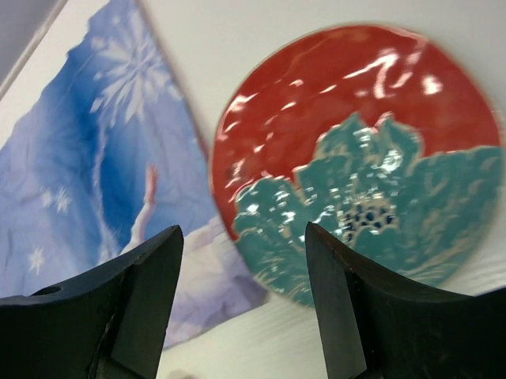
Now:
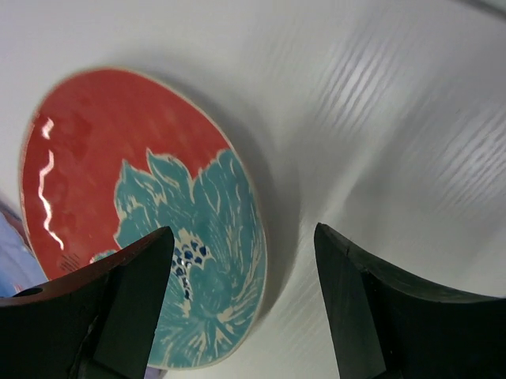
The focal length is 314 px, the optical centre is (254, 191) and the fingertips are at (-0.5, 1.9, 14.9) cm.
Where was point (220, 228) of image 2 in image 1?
[424, 208]
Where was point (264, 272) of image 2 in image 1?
[464, 261]
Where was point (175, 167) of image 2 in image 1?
[410, 139]
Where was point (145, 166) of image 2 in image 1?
[375, 126]
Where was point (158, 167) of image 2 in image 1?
[390, 132]
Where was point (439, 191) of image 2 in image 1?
out of view
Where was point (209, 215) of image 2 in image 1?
[417, 194]
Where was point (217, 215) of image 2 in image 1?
[427, 196]
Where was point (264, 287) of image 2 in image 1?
[455, 273]
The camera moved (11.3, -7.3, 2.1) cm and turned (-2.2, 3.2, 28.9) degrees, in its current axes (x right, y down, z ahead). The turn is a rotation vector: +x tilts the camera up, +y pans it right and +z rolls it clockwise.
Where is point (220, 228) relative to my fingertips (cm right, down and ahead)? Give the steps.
Same point in image 1: (424, 208)
Lens distortion: small
Corrected for the turn = (424, 208) rotated by (2.2, -3.2, -28.9) degrees = (388, 118)
Parallax in x = 388 − 220 = 168 px
Pixels from centre = 388 − 254 = 134 px
Depth = (focal length × move right − pixels from centre × move ahead) ÷ parallax = (314 × 11.3 − 134 × 2.1) ÷ 168 = (3548.2 − 281.4) ÷ 168 = 3266.8 ÷ 168 = 19.4 cm
Right of the camera = (x − centre x) × depth ÷ focal length = (220 − 254) × 19.4 ÷ 314 = -2.1 cm
Down from the camera = (y − centre y) × depth ÷ focal length = (228 − 191) × 19.4 ÷ 314 = 2.3 cm
From the fingertips = (right, down, depth) − fingertips = (-2.1, 2.3, 19.4) − (-0.5, 1.9, 14.9) = (-1.6, 0.4, 4.5) cm
Would closing now pinch that exact spot? no
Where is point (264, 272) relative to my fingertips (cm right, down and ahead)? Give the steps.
Same point in image 1: (464, 261)
Lens distortion: small
Corrected for the turn = (464, 261) rotated by (2.2, -3.2, -28.9) degrees = (444, 145)
Parallax in x = 444 − 264 = 180 px
Pixels from centre = 444 − 254 = 190 px
Depth = (focal length × move right − pixels from centre × move ahead) ÷ parallax = (314 × 11.3 − 190 × 2.1) ÷ 180 = (3548.2 − 399) ÷ 180 = 3149.2 ÷ 180 = 17.5 cm
Right of the camera = (x − centre x) × depth ÷ focal length = (264 − 254) × 17.5 ÷ 314 = 0.6 cm
Down from the camera = (y − centre y) × depth ÷ focal length = (272 − 191) × 17.5 ÷ 314 = 4.5 cm
From the fingertips = (right, down, depth) − fingertips = (0.6, 4.5, 17.5) − (-0.5, 1.9, 14.9) = (1.1, 2.6, 2.6) cm
Would closing now pinch that exact spot? no
